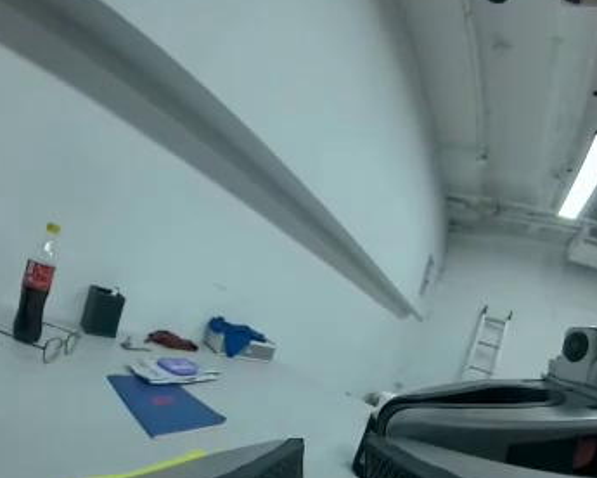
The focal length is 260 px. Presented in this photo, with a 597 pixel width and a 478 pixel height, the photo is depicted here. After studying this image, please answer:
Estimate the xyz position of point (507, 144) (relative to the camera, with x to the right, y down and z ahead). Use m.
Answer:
(1.990, -1.055, 2.151)

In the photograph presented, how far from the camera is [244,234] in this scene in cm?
104.8

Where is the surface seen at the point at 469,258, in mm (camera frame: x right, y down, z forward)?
(2355, 175, 3188)

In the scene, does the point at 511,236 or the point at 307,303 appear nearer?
the point at 307,303

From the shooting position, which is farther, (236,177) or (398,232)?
(398,232)

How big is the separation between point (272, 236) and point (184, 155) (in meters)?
0.489

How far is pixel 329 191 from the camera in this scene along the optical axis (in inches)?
47.69

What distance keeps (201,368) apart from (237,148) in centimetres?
74.8

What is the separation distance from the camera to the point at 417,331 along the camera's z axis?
10.297ft

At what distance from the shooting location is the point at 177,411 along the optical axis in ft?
1.253

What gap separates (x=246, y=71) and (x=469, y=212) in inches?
128.17

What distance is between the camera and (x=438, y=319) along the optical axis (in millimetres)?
3070

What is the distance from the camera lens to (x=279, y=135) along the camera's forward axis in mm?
949

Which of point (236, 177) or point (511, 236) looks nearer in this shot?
point (236, 177)

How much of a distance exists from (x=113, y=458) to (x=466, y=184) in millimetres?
3384

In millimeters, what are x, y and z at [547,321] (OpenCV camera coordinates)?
(3106, 837, 2303)

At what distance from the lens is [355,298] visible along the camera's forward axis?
5.907 feet

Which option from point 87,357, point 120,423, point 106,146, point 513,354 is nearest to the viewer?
point 120,423

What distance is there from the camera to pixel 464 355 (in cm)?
267.4

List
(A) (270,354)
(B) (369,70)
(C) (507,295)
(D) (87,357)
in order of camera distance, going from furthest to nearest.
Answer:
(C) (507,295) > (B) (369,70) > (A) (270,354) > (D) (87,357)

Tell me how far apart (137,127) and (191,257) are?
1.422 ft

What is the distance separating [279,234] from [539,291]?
11.354 feet

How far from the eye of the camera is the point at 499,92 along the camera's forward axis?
1.794m
